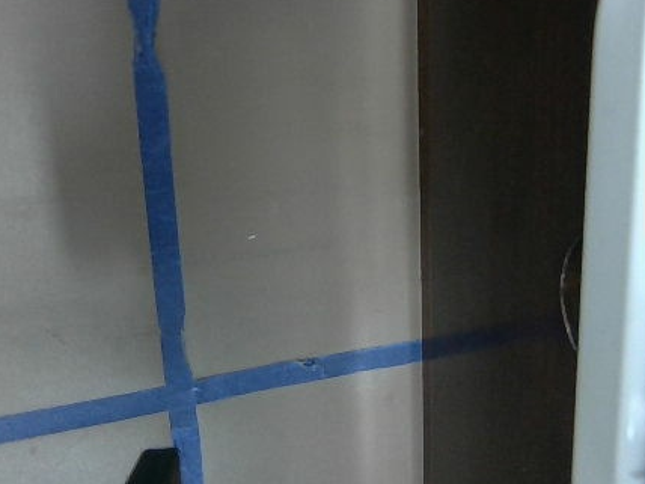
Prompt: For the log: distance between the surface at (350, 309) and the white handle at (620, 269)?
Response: 15.2 centimeters

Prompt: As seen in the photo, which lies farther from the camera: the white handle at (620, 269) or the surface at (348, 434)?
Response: The surface at (348, 434)

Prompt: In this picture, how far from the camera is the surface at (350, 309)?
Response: 27.5 centimeters

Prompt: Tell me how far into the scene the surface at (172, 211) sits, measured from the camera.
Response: 24.6 centimeters

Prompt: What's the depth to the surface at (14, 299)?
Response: 23.8 centimeters

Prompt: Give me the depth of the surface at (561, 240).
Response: 18.9 centimeters

